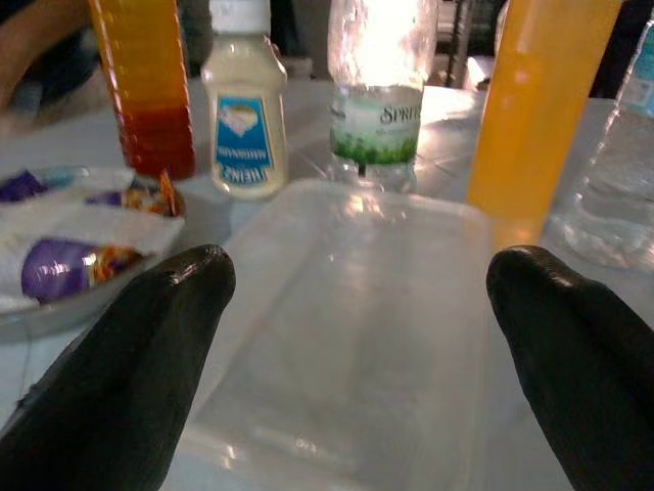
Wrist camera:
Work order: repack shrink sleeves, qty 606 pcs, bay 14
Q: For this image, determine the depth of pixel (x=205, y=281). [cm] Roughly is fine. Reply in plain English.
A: The z-distance from the camera to pixel (x=205, y=281) is 9 cm.
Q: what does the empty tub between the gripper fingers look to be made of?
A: clear plastic
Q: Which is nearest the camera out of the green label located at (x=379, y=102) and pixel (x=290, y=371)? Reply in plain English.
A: Of the green label located at (x=379, y=102) and pixel (x=290, y=371), the shallower in depth is pixel (x=290, y=371).
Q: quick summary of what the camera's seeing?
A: Two black gripper fingers are either side of an empty see-through tub on a light table, with a row of bottles behind it and a dish of purple wrapped items on the left.
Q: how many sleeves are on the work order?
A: 606 pcs
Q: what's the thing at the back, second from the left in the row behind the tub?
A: It's a cream-coloured Heinz squeeze bottle with a white cap and a blue label.
